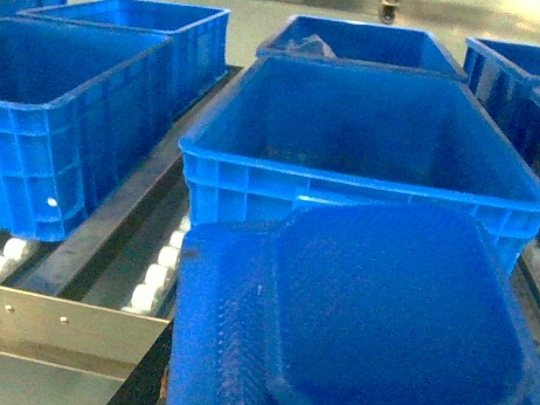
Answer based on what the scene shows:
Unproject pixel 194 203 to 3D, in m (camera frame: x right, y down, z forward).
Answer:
(-0.068, 0.001, 0.432)

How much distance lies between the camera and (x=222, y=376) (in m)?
0.066

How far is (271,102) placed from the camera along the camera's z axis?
0.785 meters

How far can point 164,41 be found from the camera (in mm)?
787

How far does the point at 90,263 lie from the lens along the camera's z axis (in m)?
0.494

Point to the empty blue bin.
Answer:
(364, 141)

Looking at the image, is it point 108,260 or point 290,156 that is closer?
point 108,260

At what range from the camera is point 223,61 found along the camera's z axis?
1.218m

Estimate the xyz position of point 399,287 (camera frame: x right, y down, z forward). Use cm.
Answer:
(1.8, 1.2, 6.5)

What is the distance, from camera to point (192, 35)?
94.5cm

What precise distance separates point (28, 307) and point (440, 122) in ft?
2.029

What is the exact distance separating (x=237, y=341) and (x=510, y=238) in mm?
388

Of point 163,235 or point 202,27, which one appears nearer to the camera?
point 163,235

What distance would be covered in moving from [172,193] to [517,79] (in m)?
0.589

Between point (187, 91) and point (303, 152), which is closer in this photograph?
point (303, 152)

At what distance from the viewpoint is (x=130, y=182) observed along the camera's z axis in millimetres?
637

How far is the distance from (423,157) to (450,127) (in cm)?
8.0

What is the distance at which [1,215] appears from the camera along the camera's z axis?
53.1 centimetres
